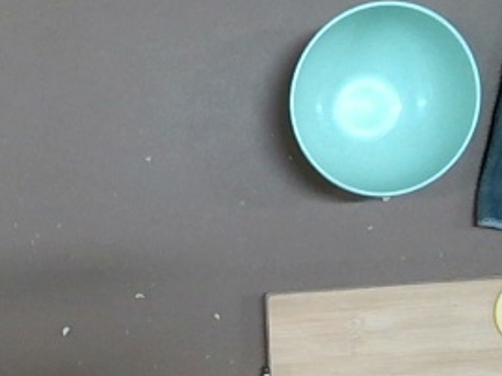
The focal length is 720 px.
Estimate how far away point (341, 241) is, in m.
0.57
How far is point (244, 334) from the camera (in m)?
0.58
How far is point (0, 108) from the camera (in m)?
0.56
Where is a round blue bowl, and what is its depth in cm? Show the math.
Position in the image: (385, 94)
Endpoints: (298, 142), (471, 55)
Size in pixels = sqrt((471 - 298)^2 + (142 - 55)^2) = 194 px
Physical size: about 13.4 cm
Distance = focal length * physical size / size in pixels = 720 * 13.4 / 194 = 49.7 cm
